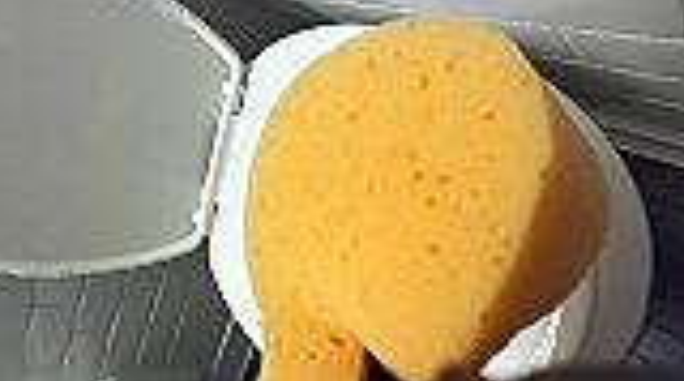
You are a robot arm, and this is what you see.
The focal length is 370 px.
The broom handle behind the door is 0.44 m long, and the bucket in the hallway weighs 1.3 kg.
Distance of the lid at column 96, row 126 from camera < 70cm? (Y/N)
Y
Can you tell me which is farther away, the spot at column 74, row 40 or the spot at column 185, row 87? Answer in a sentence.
The spot at column 185, row 87 is the farther one.
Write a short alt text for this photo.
A large orange sponge held over a white container with its lid open.
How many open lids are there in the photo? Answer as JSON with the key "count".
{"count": 1}
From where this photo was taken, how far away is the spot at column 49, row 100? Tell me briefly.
Somewhere near 41.0cm.
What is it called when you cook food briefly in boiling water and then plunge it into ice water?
Blanching
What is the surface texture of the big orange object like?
It is porous, dotted with many small holes.
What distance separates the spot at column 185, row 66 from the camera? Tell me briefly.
47.9cm, roughly.
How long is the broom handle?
The broom handle is 0.44 m long.
